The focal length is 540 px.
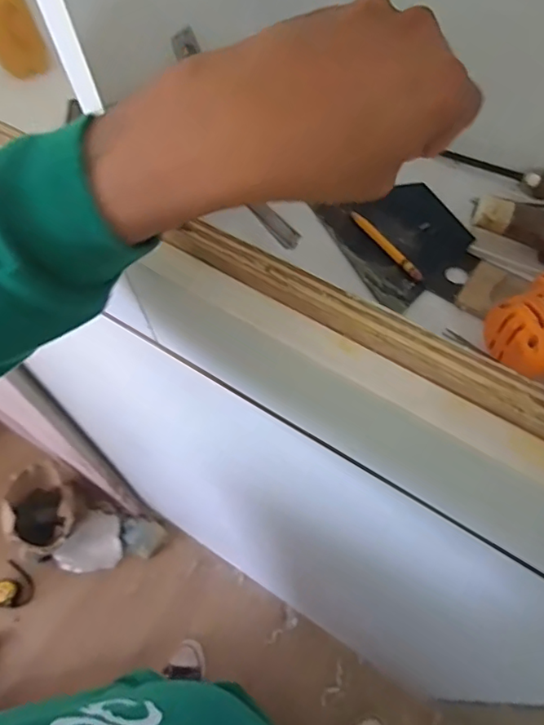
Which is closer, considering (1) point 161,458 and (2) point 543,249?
(2) point 543,249

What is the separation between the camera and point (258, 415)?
1.324 meters

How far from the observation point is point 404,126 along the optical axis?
21.4cm

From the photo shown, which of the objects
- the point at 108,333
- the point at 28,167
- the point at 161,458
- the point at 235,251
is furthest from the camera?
the point at 161,458

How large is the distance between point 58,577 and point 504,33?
1551 mm

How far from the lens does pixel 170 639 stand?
4.654ft

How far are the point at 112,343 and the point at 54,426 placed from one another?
27.0cm

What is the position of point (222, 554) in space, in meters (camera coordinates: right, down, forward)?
(-0.121, 0.487, 1.416)

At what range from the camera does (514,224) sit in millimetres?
385

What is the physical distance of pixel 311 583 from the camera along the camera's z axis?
1358mm

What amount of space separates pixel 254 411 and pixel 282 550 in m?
0.362

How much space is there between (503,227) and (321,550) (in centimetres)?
109.9

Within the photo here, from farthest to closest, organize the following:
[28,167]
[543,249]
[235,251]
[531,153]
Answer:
[531,153], [543,249], [235,251], [28,167]

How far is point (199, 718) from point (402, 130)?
0.417 meters

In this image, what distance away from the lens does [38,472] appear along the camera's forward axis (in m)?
1.509

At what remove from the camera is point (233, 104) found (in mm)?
186

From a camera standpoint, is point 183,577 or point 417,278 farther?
point 183,577

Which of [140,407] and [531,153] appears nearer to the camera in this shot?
[531,153]

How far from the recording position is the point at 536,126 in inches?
16.78

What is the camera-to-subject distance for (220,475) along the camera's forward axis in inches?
53.55

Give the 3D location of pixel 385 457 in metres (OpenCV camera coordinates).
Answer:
(0.071, 0.059, 0.333)

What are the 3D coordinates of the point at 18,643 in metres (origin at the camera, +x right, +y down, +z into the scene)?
(-0.618, 0.692, 1.428)

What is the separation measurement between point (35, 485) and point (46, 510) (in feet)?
0.264
